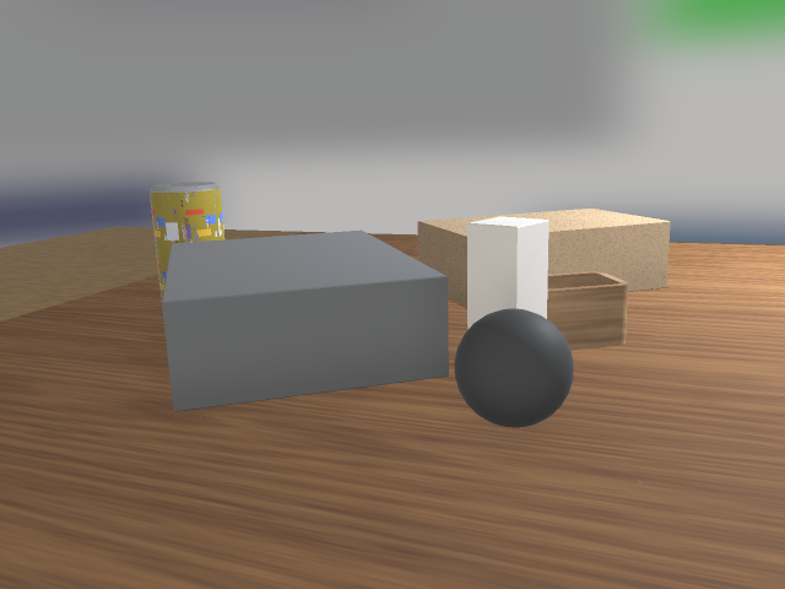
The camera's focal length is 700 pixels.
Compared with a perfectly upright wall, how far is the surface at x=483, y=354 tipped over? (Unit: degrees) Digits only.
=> 28
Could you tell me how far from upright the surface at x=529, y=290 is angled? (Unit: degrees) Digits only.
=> 0
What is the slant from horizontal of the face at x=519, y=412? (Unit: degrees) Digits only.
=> 62
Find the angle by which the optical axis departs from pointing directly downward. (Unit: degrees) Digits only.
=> 77
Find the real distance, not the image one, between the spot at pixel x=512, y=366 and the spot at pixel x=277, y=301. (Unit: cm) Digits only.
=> 16
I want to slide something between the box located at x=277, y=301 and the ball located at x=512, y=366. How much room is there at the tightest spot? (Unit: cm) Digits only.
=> 5
